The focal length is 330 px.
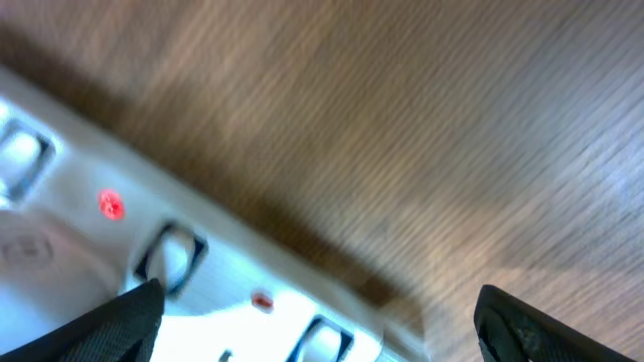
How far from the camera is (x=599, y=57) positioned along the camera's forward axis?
9.1cm

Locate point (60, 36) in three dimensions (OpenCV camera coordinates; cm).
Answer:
(-8.5, -4.7, 10.6)

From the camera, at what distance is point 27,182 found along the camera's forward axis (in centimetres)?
9.2

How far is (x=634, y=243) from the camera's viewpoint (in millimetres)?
102

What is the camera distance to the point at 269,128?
0.106m

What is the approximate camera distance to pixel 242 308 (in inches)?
3.98

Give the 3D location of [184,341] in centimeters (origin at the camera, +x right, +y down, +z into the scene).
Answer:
(-4.3, 5.1, 10.3)

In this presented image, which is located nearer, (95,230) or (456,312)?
(95,230)

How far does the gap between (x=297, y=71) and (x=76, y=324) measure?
8.4 cm

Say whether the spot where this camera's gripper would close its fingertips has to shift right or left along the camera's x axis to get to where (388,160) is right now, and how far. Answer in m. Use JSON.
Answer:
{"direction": "right", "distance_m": 0.023}

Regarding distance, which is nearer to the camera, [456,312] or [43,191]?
[43,191]

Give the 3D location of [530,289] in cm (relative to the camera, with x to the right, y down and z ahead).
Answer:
(7.2, 3.7, 11.0)

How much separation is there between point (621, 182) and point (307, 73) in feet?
0.332

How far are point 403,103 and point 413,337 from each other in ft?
0.271

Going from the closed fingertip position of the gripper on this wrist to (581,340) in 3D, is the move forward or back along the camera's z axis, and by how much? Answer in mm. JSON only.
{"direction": "back", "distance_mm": 32}

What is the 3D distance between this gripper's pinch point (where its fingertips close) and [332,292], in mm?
15

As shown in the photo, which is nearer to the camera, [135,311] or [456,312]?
[135,311]

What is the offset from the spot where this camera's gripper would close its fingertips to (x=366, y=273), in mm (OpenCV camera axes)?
(17, -2, 21)

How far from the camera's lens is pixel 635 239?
0.335 ft

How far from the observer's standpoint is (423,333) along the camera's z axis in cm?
11.9

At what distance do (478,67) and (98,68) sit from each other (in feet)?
0.396

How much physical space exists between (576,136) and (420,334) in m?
0.084

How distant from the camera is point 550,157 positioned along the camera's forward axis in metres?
0.099

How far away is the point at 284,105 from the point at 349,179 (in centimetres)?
3.2

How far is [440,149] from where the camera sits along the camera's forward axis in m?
0.102
